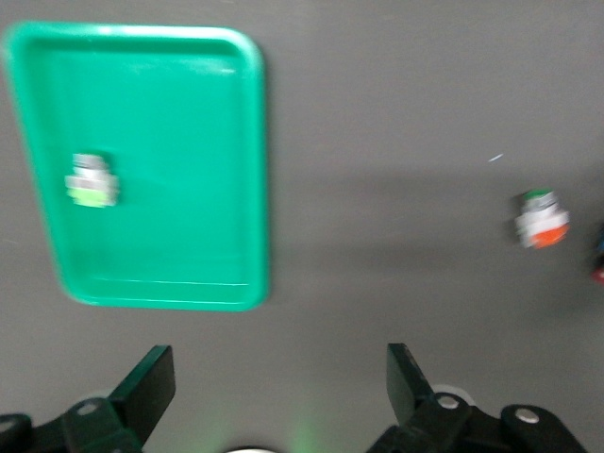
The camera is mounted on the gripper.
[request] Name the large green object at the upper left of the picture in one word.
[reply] Tray
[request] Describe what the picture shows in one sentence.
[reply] A green tray with a small white and green object in it sits on a grey surface, with another small white, orange and green object to the right and black gripper fingers at the bottom edge.
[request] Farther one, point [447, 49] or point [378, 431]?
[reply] point [378, 431]
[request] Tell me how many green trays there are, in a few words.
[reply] One green tray.
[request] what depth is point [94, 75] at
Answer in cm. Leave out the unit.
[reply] 40.4
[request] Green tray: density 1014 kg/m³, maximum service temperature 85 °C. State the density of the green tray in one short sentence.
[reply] The green tray's density is 1014 kg/m³.
